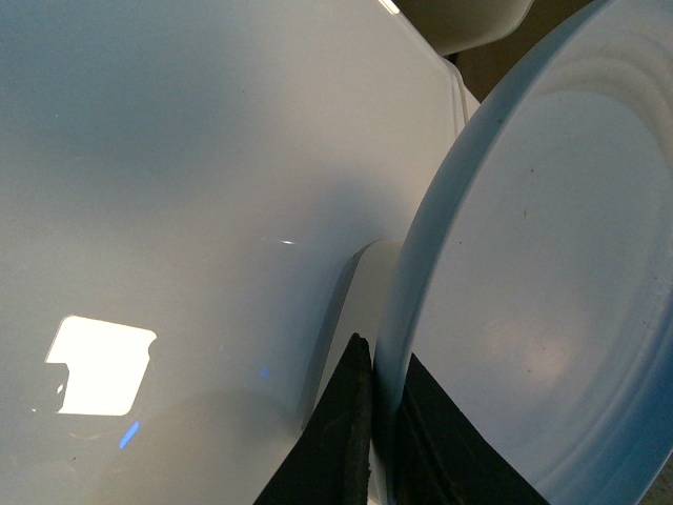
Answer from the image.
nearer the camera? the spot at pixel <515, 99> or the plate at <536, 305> spot at pixel <515, 99>
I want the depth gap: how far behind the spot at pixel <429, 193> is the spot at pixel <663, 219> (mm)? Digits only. 85
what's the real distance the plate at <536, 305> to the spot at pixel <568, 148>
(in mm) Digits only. 52
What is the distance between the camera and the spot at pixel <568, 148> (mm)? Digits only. 130
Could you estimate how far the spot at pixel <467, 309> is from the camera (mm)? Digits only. 122
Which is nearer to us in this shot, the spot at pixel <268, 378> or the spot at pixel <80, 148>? spot at pixel <80, 148>
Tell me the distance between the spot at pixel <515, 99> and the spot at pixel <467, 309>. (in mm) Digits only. 61
